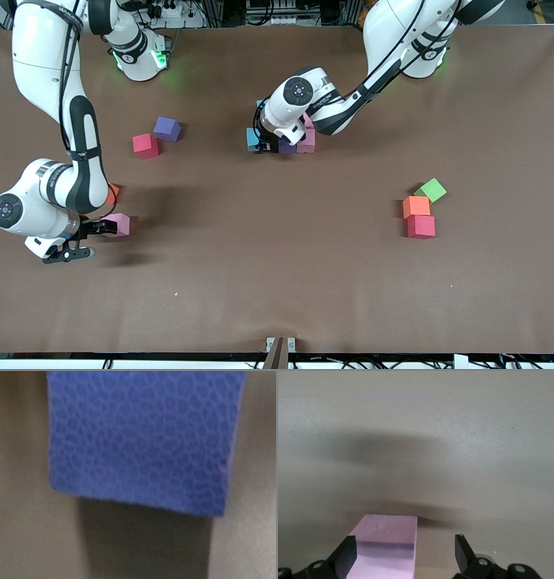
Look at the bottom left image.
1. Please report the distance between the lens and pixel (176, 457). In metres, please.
0.127 metres.
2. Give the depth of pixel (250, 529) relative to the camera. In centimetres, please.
18.9 centimetres.
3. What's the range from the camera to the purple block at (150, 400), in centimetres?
12.3 centimetres.
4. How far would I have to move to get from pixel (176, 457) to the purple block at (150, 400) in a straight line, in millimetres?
18 millimetres.
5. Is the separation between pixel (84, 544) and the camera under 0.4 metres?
Yes.
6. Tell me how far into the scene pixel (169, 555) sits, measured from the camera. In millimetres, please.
204 millimetres.
